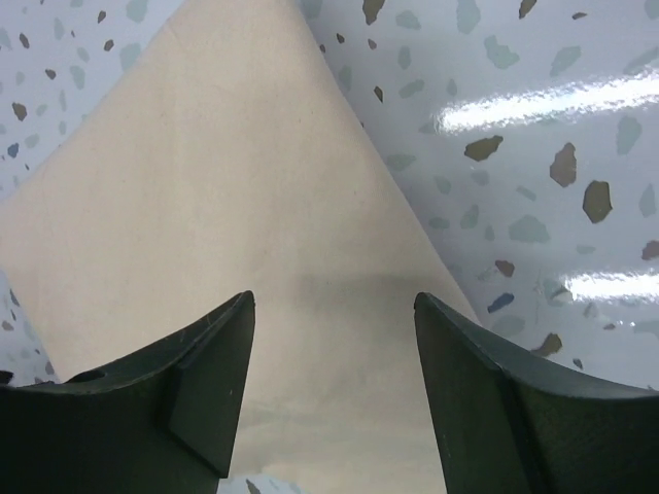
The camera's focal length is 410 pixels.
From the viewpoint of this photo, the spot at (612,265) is 198 millimetres away.
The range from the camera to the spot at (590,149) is 192 millimetres.
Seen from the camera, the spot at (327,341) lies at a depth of 189 millimetres.
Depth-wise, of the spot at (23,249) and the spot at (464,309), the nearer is the spot at (464,309).
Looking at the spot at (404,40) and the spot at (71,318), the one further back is the spot at (71,318).
